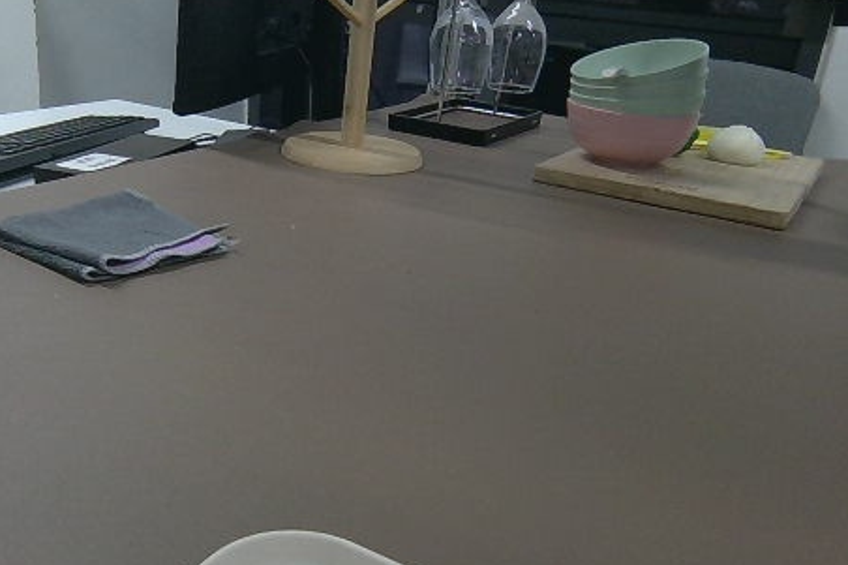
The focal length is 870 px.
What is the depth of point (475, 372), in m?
0.463
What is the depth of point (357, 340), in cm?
49.0
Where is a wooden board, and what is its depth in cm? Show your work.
Pixel: (764, 194)
Edges: (535, 178), (806, 193)
Size in the image = sqrt((806 - 535)^2 + (193 - 178)^2) = 271 px
Actual size: about 26.4 cm
Depth = focal length * actual size / size in the image = 870 * 26.4 / 271 = 84.8 cm
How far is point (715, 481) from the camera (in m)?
0.379
